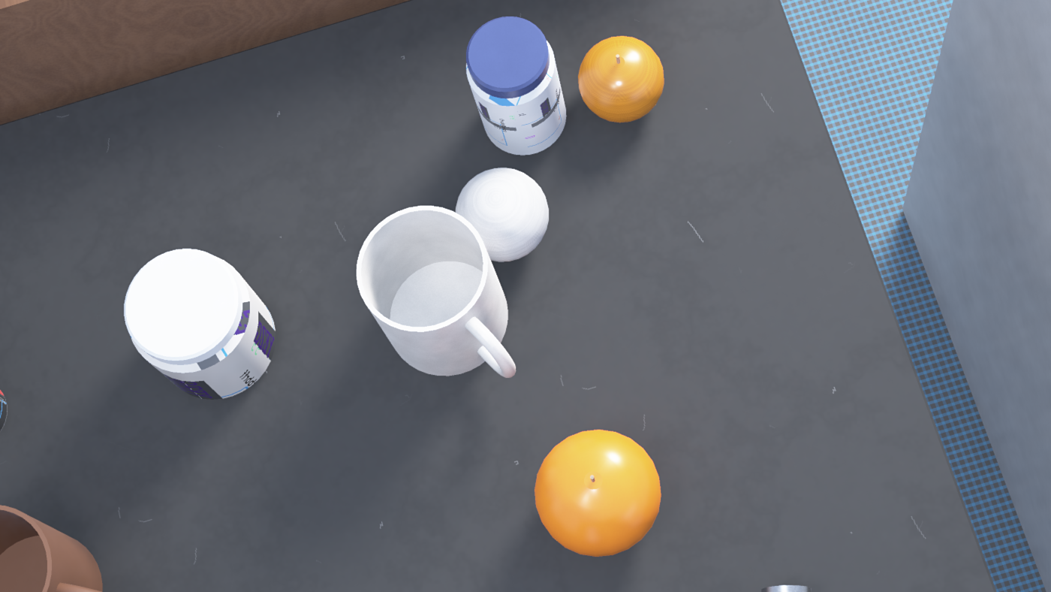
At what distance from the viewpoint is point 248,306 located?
3.986 ft

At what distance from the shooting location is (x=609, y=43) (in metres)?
1.273

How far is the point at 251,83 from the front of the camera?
4.448 feet

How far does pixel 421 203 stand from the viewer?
1309mm

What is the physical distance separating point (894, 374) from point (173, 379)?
0.501 meters

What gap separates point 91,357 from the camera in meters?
1.300

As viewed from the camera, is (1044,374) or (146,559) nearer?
(146,559)

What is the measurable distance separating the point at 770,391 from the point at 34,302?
54.6cm

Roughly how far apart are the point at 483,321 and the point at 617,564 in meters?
0.189

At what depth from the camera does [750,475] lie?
3.995 ft

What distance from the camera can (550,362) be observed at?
125.9 cm

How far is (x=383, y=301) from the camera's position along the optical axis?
4.124 ft

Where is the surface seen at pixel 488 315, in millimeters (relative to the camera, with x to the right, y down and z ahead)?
(-25, 13, 1206)

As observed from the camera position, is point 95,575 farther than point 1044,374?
No

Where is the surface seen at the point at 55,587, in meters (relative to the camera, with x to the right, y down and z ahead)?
(-0.307, 0.190, 1.159)

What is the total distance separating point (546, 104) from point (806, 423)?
28.6 cm

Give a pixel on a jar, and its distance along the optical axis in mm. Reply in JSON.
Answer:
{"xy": [200, 324], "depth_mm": 1194}

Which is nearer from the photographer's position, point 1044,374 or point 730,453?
point 730,453
